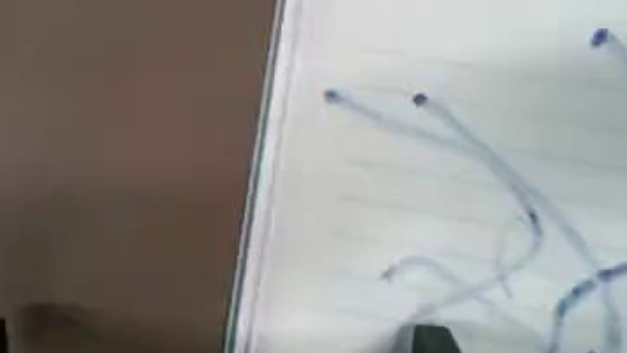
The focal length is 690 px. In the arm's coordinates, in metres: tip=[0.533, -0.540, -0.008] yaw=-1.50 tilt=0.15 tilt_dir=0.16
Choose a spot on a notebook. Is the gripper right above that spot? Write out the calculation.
Notebook: at (555, 165)
Going straight down, the gripper lands at: (213, 332)
Offset right in the picture ≈ 0.073 m
Offset up in the picture ≈ 0.038 m
Picture right, in the arm's axes = (cos(yaw), sin(yaw)) = (cos(-1.50), sin(-1.50)) = (0.071, -0.997)
Picture up, in the arm's axes = (-sin(yaw), cos(yaw)) = (0.997, 0.071)
Move = offset right · picture right + offset up · picture up = 0.073 · (0.071, -0.997) + 0.038 · (0.997, 0.071) = (0.043, -0.070) m
New position = tip + move = (0.533, -0.540) + (0.043, -0.070) = (0.576, -0.610) m
Length of the move = √(0.043² + (-0.070)²) = 0.082 m
Lined up (within 0.02 m)? 0.082 ≥ 0.02, so no
